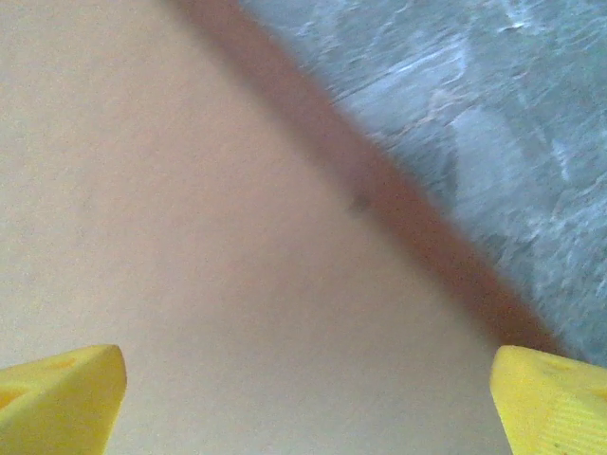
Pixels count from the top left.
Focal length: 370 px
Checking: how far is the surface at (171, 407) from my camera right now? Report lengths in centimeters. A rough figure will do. Roughly 15 centimeters from the viewpoint.
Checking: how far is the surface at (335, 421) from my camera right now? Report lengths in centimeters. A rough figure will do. 14 centimeters, roughly.
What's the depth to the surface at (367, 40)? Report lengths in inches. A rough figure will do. The camera is 4 inches from the surface at (367, 40).
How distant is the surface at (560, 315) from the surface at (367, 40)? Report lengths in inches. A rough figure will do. The distance is about 4 inches.
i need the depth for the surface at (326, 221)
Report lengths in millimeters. I'd estimate 125 millimeters.
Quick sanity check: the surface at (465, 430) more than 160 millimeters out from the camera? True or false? false
